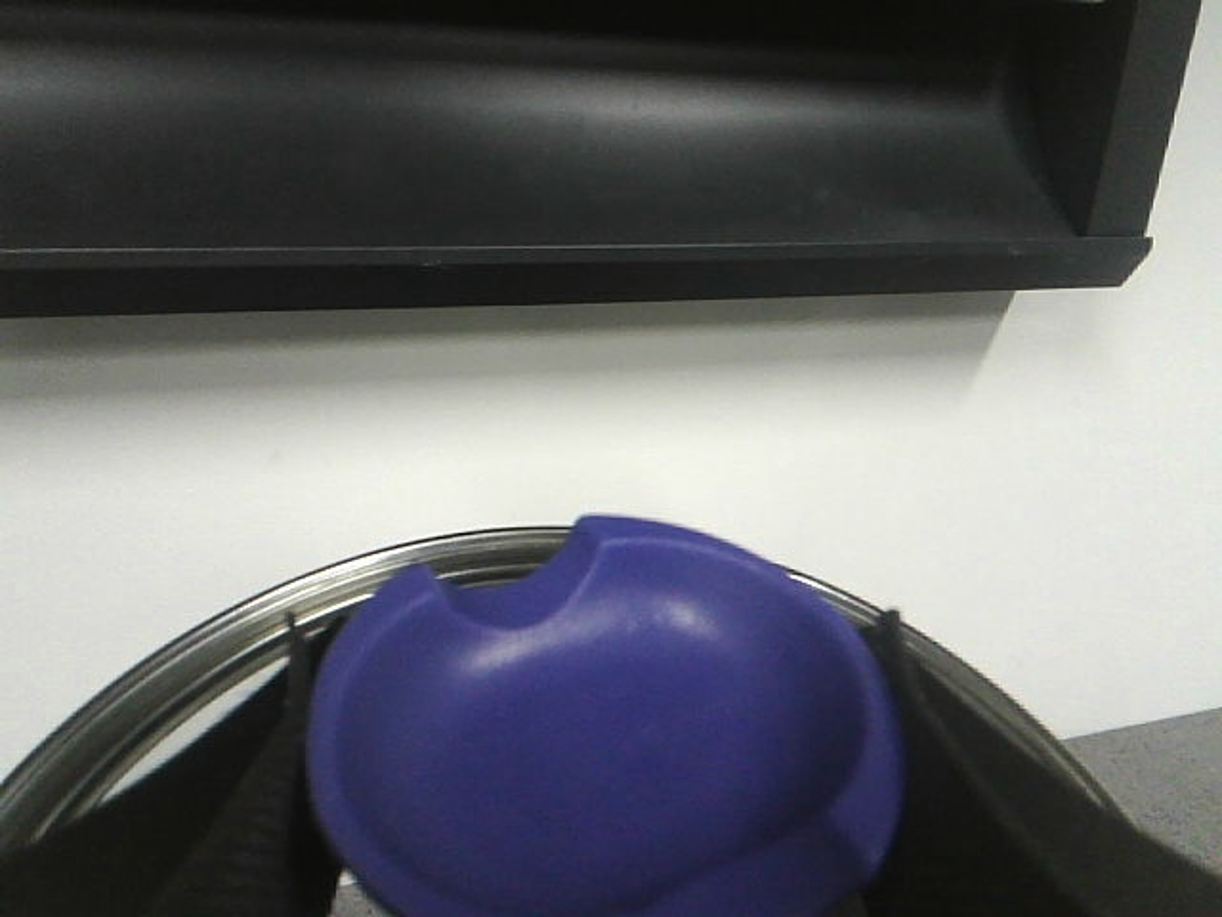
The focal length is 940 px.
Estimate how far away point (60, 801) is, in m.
0.157
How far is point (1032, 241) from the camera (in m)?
0.399
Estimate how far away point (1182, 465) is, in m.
0.550
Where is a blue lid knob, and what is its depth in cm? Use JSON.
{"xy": [642, 730], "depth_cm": 9.6}
